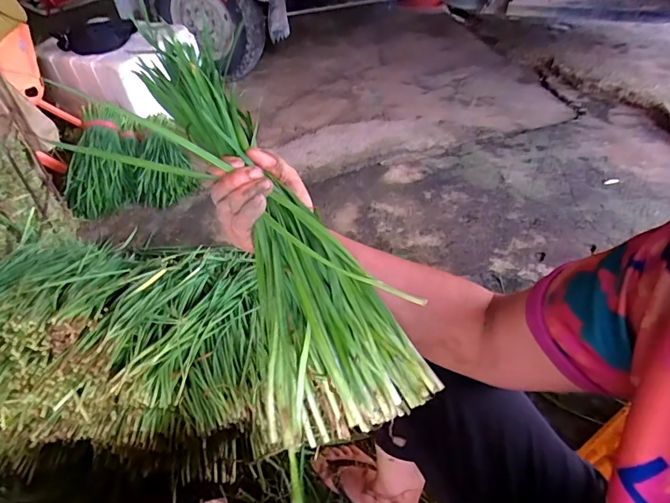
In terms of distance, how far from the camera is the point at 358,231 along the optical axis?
3.998ft

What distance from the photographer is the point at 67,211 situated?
124.3cm

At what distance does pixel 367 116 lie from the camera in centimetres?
171.1

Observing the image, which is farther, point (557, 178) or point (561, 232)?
point (557, 178)

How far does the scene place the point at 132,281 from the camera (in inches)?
29.73

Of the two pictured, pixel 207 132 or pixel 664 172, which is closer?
pixel 207 132

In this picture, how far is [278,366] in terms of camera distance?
278mm

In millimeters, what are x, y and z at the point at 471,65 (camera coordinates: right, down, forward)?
(631, -857, 1951)

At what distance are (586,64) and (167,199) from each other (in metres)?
1.749

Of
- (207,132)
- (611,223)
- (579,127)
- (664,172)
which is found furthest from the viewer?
(579,127)

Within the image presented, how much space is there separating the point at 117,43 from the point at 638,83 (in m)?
1.937

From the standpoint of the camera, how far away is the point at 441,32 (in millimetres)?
2083

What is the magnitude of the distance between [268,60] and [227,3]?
48.5cm

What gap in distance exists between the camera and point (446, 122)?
161.1 centimetres

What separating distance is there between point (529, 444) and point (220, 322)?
0.520 metres

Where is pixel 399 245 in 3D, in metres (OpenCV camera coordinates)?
(0.177, -0.016, 1.164)

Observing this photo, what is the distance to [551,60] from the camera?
1.852 metres

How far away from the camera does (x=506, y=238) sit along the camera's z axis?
3.774 ft

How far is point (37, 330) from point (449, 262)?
0.882 m

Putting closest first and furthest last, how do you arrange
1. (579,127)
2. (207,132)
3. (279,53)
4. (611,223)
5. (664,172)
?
(207,132) < (611,223) < (664,172) < (579,127) < (279,53)

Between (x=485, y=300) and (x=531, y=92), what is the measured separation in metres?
1.655

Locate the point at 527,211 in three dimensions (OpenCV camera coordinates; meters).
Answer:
(0.562, -0.117, 1.234)
